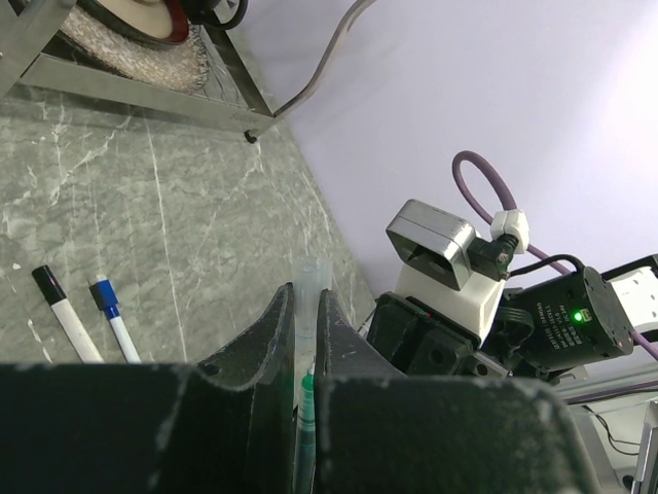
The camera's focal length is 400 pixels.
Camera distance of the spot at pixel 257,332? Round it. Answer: Approximately 4 in
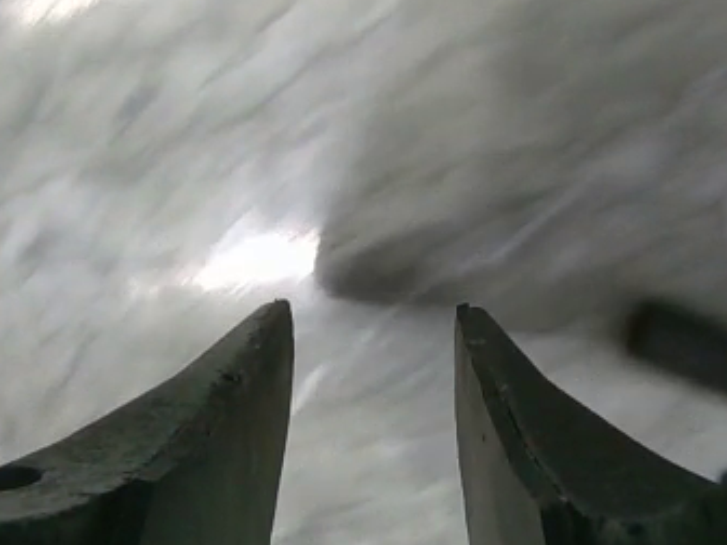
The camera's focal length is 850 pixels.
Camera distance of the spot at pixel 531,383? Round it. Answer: Approximately 4 in
